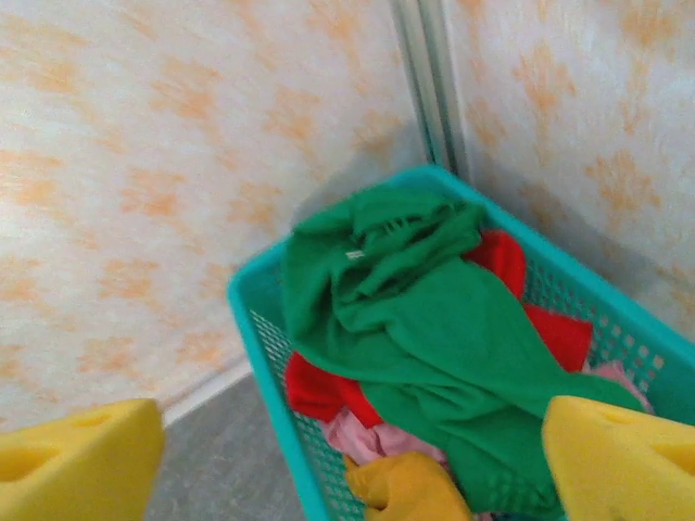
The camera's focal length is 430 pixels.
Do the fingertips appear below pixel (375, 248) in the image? Yes.
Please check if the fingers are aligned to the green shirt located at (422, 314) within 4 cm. No.
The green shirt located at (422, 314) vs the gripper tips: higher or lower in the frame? Higher.
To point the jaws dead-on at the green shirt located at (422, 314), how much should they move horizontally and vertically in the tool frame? Right: 0.048 m and down: 0.089 m.
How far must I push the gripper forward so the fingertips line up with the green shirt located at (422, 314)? Roughly 0.174 m.
